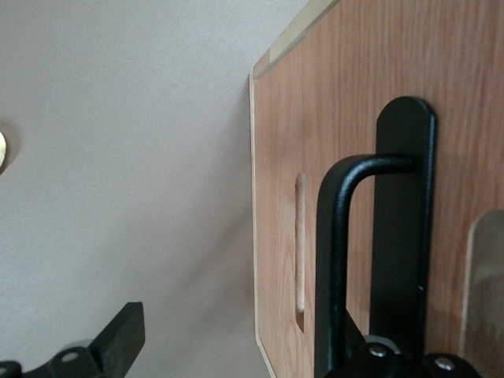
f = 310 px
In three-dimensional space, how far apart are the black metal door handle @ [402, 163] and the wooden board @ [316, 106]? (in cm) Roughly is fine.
9 centimetres.
